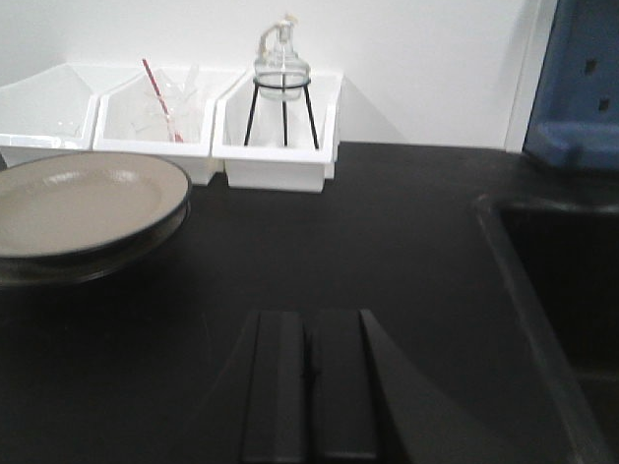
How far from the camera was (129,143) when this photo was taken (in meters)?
0.637

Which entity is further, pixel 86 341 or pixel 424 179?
pixel 424 179

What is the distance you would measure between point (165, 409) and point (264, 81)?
0.450 meters

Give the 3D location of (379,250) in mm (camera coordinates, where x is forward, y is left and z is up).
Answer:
(535, -77, -20)

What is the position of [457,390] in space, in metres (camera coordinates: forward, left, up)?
(0.365, -0.109, -0.117)

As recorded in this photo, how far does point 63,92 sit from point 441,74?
0.605 metres

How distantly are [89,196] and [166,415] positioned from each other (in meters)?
0.286

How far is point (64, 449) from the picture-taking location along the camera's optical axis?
1.061 feet

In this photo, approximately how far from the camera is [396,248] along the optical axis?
0.539m

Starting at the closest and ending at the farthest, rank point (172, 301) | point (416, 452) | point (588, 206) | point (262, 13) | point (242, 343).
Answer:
1. point (416, 452)
2. point (242, 343)
3. point (172, 301)
4. point (588, 206)
5. point (262, 13)

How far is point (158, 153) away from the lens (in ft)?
2.073

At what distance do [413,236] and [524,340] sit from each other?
0.591 feet

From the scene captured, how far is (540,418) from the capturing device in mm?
345

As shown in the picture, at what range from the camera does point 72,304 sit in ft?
1.481

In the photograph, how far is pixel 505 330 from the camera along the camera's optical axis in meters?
0.425

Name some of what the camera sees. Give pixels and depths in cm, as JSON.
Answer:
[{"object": "recessed black sink", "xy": [561, 291], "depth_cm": 67.0}]

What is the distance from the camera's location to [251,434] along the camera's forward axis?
7.6 cm

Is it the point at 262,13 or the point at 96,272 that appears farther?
the point at 262,13
